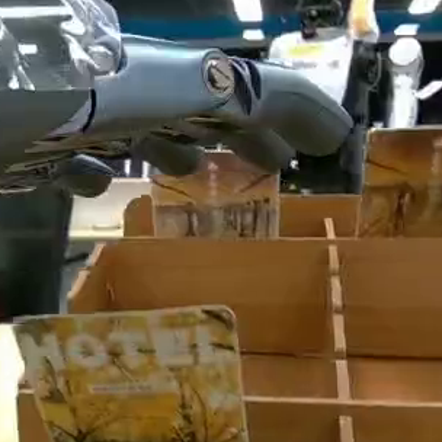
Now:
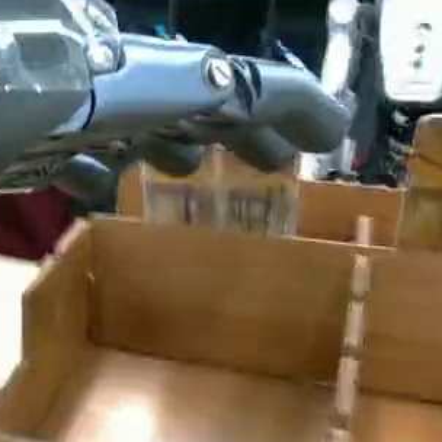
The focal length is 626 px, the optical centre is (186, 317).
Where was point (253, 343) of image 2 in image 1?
[253, 328]
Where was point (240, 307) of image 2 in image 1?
[240, 298]
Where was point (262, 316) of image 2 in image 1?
[259, 303]
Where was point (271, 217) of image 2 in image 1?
[258, 224]
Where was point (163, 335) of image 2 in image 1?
hidden
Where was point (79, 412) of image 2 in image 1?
hidden
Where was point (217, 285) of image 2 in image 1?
[219, 283]
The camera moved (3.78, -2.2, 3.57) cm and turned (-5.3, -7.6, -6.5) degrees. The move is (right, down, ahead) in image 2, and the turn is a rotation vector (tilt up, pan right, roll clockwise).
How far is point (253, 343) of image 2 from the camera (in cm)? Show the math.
Same point in image 1: (253, 328)
Lens distortion: small
With the camera's turn undone = (253, 328) rotated by (5.3, 7.6, 6.5) degrees = (340, 282)
Disparity in x = 340 - 253 = 87 px
Pixels from centre = 340 - 186 = 154 px
Depth = (focal length * move right - pixels from centre * move ahead) / disparity = (626 * 3.78 - 154 * 3.57) / 87 = (2366.28 - 549.78) / 87 = 1816.5 / 87 = 20.9 cm
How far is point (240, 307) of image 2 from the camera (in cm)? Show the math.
Same point in image 1: (240, 298)
Lens distortion: small
With the camera's turn undone = (240, 298) rotated by (5.3, 7.6, 6.5) degrees = (331, 250)
Disparity in x = 331 - 240 = 91 px
Pixels from centre = 331 - 186 = 145 px
Depth = (focal length * move right - pixels from centre * move ahead) / disparity = (626 * 3.78 - 145 * 3.57) / 91 = (2366.28 - 517.65) / 91 = 1848.63 / 91 = 20.3 cm
